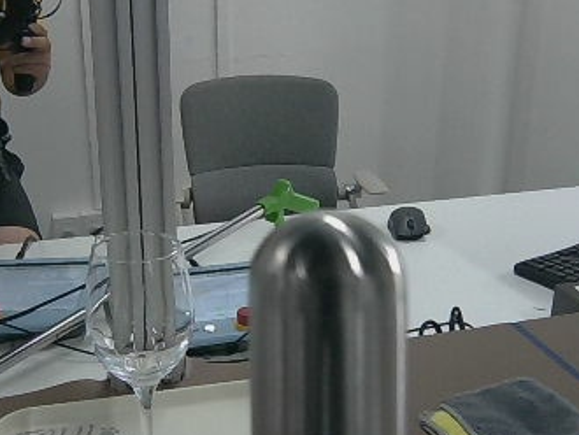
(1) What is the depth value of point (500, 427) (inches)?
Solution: Approx. 24.9 in
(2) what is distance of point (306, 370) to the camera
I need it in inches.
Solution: Approx. 3.7 in
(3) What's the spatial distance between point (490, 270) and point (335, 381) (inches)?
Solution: Approx. 44.6 in
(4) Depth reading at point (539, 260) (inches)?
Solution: Approx. 43.6 in
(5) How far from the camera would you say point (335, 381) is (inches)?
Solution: Approx. 3.7 in
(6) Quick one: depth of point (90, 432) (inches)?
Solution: Approx. 24.8 in
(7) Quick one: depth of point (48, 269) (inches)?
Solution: Approx. 43.4 in
